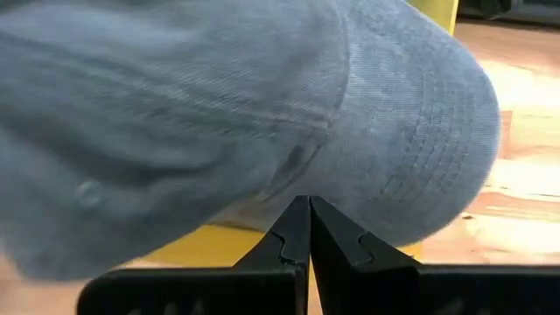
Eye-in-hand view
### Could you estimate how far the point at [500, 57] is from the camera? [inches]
The point at [500, 57] sits 8.1 inches from the camera.

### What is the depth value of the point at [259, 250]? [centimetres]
The distance from the camera to the point at [259, 250] is 6.4 centimetres.

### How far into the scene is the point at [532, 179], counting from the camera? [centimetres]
The range from the camera to the point at [532, 179] is 20.6 centimetres.

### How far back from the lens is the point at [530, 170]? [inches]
In this image, the depth of the point at [530, 170] is roughly 8.1 inches.

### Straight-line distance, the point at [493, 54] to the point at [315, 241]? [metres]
The vector from the point at [493, 54] to the point at [315, 241] has a length of 0.212 metres.

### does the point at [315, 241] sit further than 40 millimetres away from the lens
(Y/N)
Y

